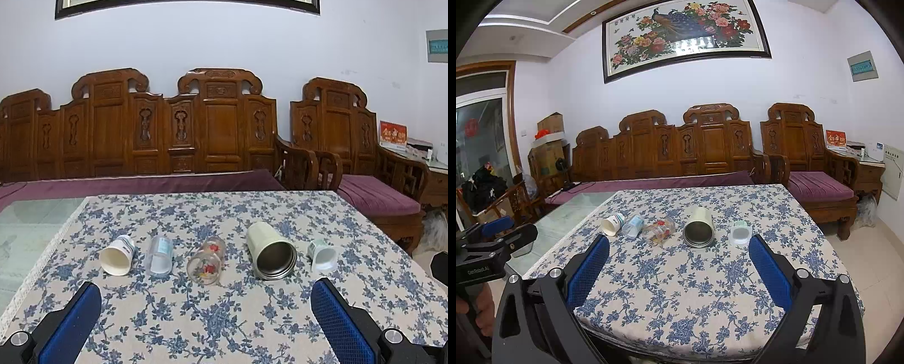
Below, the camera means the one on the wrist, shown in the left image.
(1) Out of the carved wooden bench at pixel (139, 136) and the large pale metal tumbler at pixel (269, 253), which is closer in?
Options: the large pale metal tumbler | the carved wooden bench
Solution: the large pale metal tumbler
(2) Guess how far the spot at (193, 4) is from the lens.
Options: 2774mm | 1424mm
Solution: 1424mm
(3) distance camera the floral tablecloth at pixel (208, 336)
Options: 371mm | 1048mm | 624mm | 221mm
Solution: 371mm
